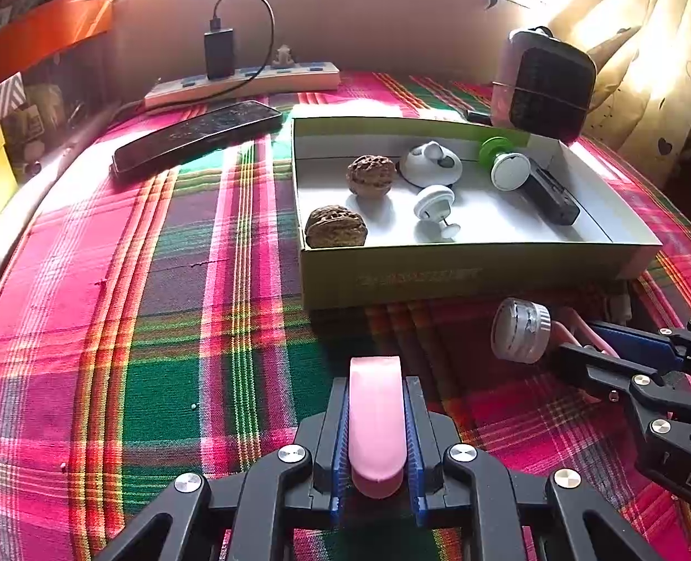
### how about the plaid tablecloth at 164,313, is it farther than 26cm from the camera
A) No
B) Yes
A

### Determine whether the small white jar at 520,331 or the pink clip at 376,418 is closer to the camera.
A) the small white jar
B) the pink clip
B

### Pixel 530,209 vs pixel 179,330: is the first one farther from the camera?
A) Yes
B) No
A

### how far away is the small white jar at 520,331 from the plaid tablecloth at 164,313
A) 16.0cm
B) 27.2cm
A

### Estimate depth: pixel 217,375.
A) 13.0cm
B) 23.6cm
A

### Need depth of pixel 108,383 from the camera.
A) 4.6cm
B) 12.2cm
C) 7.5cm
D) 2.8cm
B

